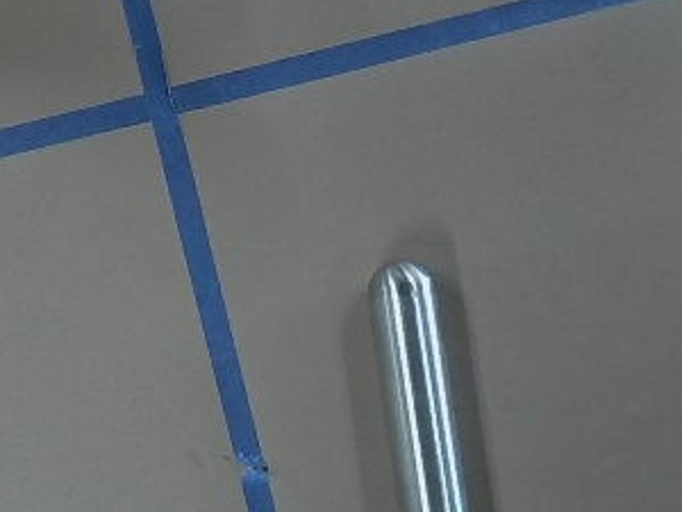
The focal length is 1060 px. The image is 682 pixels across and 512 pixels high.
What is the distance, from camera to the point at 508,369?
1.272ft

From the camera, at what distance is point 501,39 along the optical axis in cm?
39.0

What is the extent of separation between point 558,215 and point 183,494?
0.558 feet

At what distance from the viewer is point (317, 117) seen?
386 mm

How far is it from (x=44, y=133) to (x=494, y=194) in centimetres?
16.3

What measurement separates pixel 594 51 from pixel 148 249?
174 mm

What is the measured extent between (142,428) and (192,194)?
87 millimetres

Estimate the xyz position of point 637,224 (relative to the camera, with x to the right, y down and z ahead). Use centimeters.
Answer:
(10.7, -1.1, 39.1)

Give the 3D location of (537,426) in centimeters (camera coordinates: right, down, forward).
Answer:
(7.2, 6.3, 38.8)

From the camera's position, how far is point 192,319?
38.2 cm

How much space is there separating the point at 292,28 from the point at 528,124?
0.091m

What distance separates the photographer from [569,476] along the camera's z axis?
38.8cm

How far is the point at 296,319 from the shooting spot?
0.384m

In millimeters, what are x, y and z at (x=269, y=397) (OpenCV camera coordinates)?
(-26, 51, 383)

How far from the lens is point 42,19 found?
0.381 metres

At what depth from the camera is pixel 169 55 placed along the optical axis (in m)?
0.383

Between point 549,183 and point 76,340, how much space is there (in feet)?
0.591

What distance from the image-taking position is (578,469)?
0.388 metres
